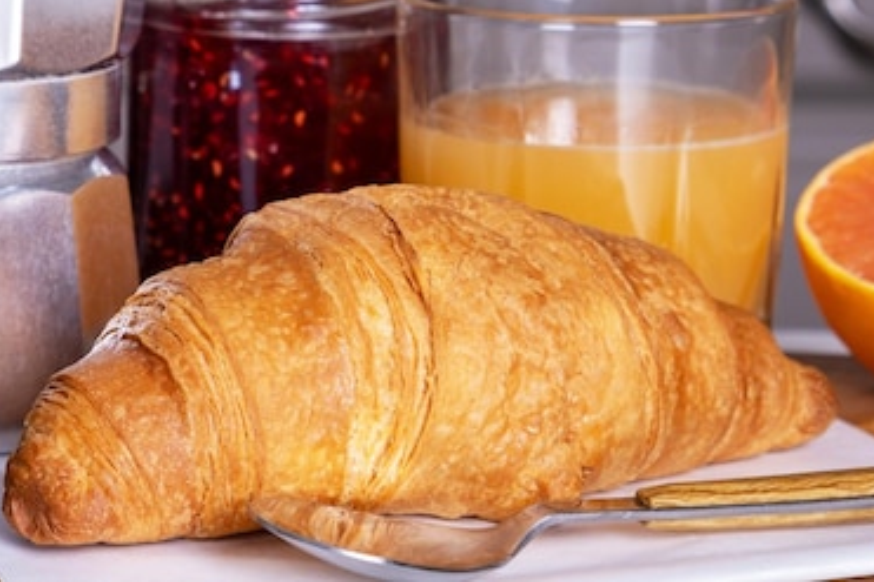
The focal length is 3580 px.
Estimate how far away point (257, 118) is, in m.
0.785
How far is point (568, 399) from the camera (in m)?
0.693
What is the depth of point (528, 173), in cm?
77.2
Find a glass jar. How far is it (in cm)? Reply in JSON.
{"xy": [260, 76], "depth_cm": 78.4}
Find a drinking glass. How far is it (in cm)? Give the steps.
Location: (611, 107)
Opposite edges: (404, 36), (785, 163)
Size in the image = sqrt((785 - 404)^2 + (163 - 36)^2) = 402 px
Real size ≈ 8.7 cm
Depth = focal length * real size / size in the image = 3580 * 8.7 / 402 = 77.5 cm
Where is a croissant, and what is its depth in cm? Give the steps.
Location: (399, 371)
Opposite edges: (31, 413), (816, 371)
Size in the image = sqrt((816 - 31)^2 + (413 - 371)^2) = 786 px
Real size ≈ 15.1 cm
Depth = focal length * real size / size in the image = 3580 * 15.1 / 786 = 68.8 cm
